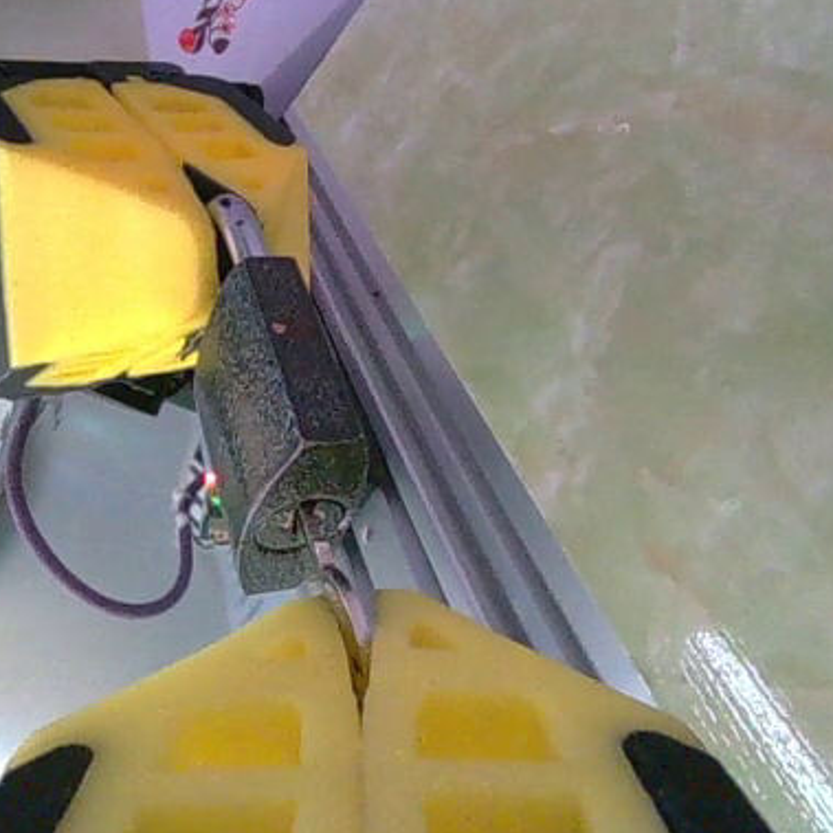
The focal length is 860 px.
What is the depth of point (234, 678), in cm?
7.6
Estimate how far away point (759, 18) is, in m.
0.302
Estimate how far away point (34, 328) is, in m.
0.127
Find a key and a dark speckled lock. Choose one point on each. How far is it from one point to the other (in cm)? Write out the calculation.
Key: pixel (339, 579), depth ≈ 9.0 cm
Dark speckled lock: pixel (280, 398), depth ≈ 9.3 cm
Gap in the image plane ≈ 2.0 cm
Depth gap = 9.3 − 9.0 = 0.3 cm
Total distance = √(gap in the image plane² + depth gap²) = √(2.0² + 0.3²) = 2.0 cm
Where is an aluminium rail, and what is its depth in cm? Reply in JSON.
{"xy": [434, 442], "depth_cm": 35.9}
